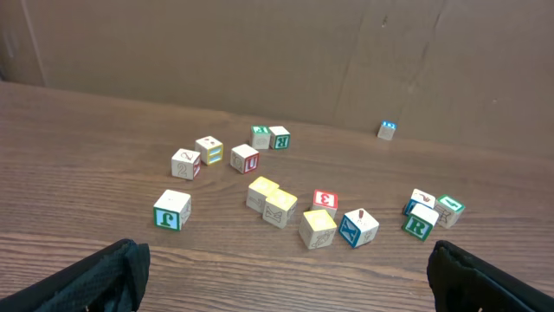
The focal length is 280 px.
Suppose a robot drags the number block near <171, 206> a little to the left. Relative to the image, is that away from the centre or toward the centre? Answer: Away from the centre.
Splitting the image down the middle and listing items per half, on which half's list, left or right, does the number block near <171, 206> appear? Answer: Left.
